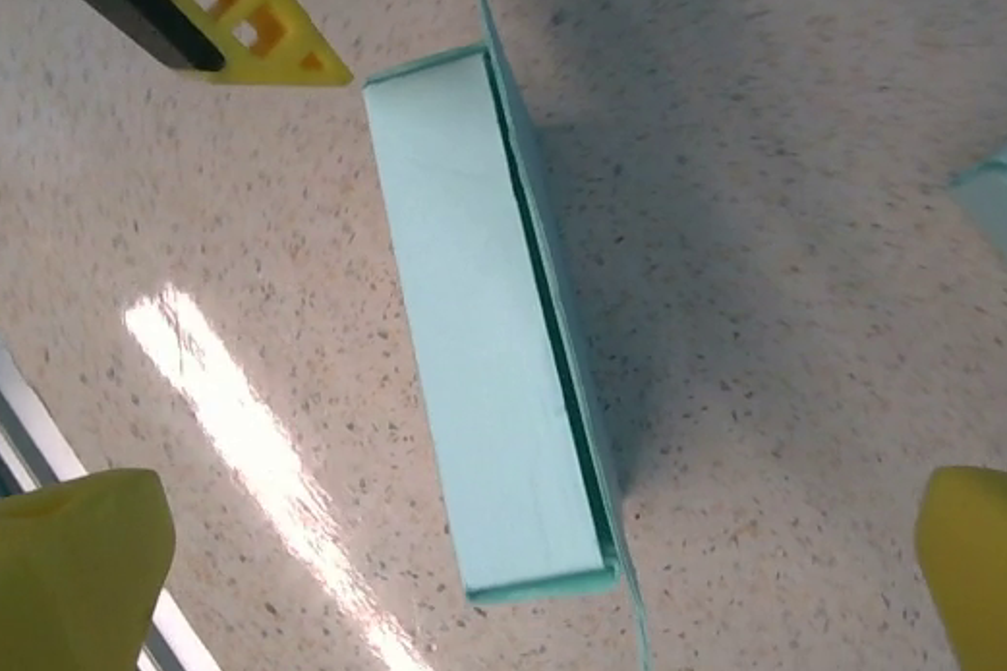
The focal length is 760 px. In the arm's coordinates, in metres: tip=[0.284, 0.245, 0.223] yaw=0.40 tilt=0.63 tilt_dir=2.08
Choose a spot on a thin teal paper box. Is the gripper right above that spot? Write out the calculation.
Thin teal paper box: pixel (530, 492)
Going straight down, the gripper lands at: (572, 425)
Error right in the image ≈ -0.011 m
Error up in the image ≈ -0.018 m
Image right, in the arm's axes = (cos(yaw), sin(yaw)) = (cos(0.40), sin(0.40)) = (0.921, 0.389)
Image up, in the arm's axes = (-sin(yaw), cos(yaw)) = (-0.389, 0.921)
Move = error right × image right + error up × image up = -0.011 × (0.921, 0.389) + (-0.018) × (-0.389, 0.921) = (-0.003, -0.021) m
Target = tip + move = (0.284, 0.245) + (-0.003, -0.021) = (0.281, 0.224) m
Length of the move = √((-0.003)² + (-0.021)²) = 0.021 m
Lined up (within 0.02 m)? 0.021 ≥ 0.02, so no
